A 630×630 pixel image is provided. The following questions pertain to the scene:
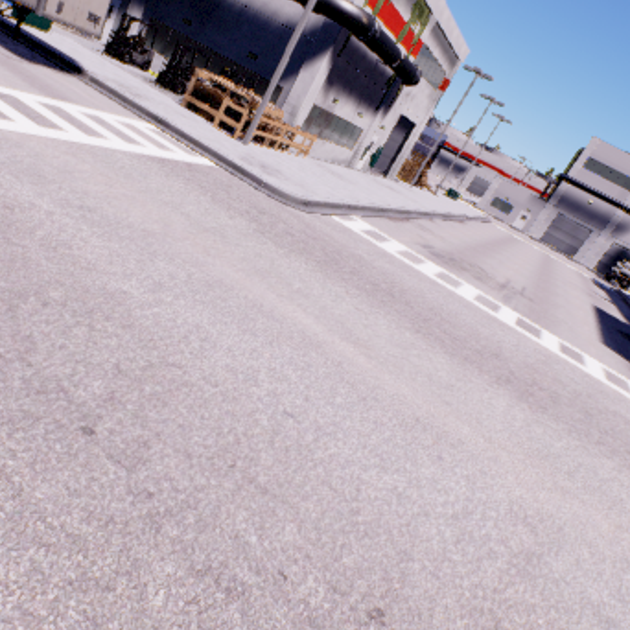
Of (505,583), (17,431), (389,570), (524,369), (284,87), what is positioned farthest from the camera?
(284,87)

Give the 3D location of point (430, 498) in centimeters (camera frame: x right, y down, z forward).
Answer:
(118, 194, 645)

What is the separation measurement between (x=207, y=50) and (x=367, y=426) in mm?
28189

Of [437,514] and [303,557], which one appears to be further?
[437,514]

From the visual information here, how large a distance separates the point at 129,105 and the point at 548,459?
1609cm

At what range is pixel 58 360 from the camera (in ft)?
16.7

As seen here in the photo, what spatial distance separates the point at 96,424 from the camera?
4.62 metres

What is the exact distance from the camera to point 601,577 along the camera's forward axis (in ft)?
22.7

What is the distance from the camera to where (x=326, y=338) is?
915 cm

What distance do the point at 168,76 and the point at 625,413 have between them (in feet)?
77.4

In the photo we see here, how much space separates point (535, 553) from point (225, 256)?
633 centimetres

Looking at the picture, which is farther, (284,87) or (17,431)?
(284,87)

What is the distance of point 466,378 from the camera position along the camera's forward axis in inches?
434

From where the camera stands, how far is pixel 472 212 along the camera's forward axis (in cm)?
6387

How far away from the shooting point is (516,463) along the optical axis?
8.61m

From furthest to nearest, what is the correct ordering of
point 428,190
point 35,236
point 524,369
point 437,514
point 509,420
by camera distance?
point 428,190 > point 524,369 > point 509,420 > point 35,236 > point 437,514

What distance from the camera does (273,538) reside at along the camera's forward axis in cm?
459

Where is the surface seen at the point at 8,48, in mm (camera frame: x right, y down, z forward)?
(-9650, -8354, 17417)

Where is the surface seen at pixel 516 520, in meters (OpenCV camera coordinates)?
(2.25, 2.34, 7.06)

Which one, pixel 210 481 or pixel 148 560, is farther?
pixel 210 481

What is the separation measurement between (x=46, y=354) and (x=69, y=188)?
16.3 ft

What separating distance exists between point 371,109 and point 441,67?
1088 cm

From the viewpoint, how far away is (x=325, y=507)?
17.4ft
